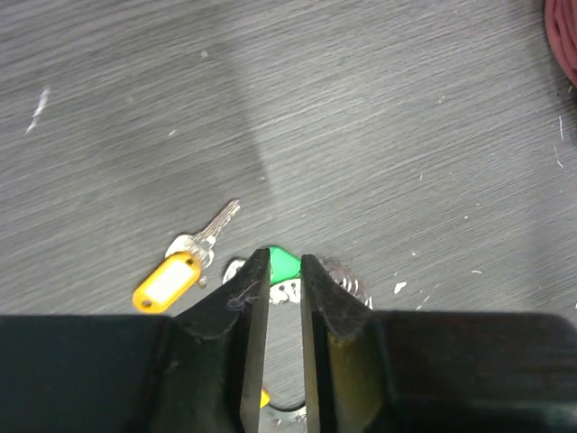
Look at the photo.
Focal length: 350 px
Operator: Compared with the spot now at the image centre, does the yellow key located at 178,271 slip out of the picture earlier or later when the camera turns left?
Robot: later
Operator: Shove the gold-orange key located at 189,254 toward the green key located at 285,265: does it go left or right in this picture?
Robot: right
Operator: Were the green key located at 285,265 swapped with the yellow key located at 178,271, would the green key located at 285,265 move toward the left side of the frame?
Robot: yes
